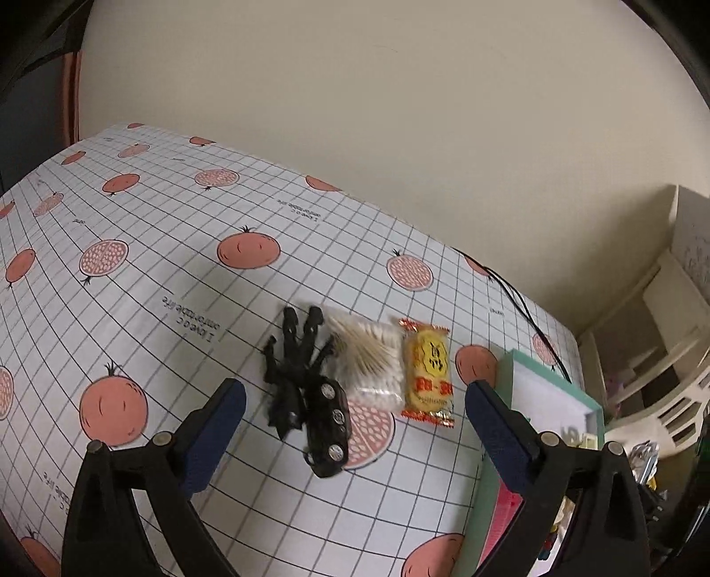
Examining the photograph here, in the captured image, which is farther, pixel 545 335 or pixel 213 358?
pixel 545 335

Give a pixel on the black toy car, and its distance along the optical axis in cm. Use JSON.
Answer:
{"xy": [326, 421], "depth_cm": 17.0}

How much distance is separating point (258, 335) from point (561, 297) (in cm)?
56.7

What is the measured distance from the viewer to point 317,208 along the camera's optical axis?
37.1 centimetres

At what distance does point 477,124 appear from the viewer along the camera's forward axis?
329 mm

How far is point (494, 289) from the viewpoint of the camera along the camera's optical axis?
39.5 cm

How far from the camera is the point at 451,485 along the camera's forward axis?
7.52 inches

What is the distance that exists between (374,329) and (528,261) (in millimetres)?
390

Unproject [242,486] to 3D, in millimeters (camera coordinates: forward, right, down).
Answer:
(148, -78, 127)

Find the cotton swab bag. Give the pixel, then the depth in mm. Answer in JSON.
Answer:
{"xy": [368, 360], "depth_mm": 216}

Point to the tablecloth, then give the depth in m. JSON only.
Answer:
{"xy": [177, 275], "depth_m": 0.232}

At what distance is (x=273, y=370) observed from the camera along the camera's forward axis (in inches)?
7.69

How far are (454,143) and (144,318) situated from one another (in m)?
0.480

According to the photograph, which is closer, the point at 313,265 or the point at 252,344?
the point at 252,344

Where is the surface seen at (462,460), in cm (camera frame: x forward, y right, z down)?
(20.9, 10.1, 14.4)

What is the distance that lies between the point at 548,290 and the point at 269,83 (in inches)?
27.25

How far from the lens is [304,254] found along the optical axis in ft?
1.003

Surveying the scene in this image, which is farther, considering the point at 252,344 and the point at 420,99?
the point at 420,99

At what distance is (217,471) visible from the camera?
14.8cm

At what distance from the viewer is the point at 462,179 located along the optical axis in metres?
0.402
